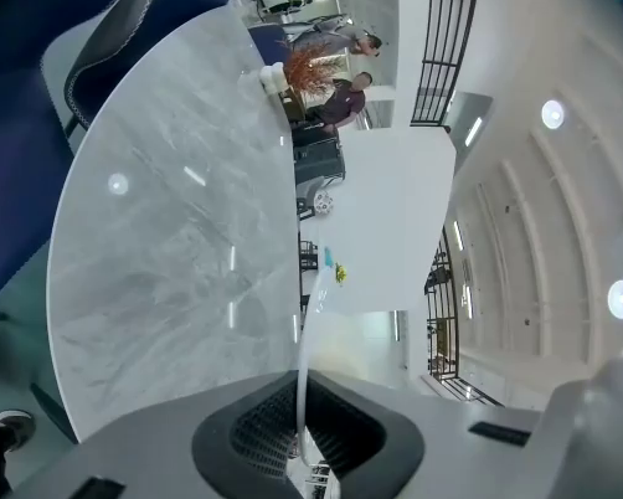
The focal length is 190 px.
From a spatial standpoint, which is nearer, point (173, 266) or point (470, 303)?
point (173, 266)

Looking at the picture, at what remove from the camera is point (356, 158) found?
382.3cm

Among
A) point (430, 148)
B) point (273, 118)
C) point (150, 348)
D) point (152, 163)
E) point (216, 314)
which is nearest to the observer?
point (150, 348)

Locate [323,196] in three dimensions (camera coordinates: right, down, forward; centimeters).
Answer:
(21.9, -97.1, 343.5)

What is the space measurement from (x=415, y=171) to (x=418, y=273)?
6.880 ft

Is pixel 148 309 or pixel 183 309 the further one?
pixel 183 309

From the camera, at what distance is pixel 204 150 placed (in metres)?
0.25

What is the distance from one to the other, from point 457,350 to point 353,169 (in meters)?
4.96

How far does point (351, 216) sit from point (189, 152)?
11.301ft

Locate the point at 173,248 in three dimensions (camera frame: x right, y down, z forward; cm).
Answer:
(-15.2, -0.5, 17.7)

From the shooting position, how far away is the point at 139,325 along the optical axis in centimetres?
11.9

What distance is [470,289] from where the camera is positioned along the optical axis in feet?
18.11

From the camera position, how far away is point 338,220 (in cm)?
352.0

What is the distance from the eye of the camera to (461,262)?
6.08 m

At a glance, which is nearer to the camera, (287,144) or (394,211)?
(287,144)

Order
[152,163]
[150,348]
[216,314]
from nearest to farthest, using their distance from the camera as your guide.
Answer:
[150,348] < [152,163] < [216,314]

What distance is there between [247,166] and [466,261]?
8144 millimetres

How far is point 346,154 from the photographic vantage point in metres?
3.88

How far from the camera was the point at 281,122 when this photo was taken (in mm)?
712

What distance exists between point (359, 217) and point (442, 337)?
364.8 cm

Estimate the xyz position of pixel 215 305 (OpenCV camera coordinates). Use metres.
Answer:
(-0.133, 0.076, 0.231)

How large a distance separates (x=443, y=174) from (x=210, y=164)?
179.86 inches

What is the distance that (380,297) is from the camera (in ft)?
9.94
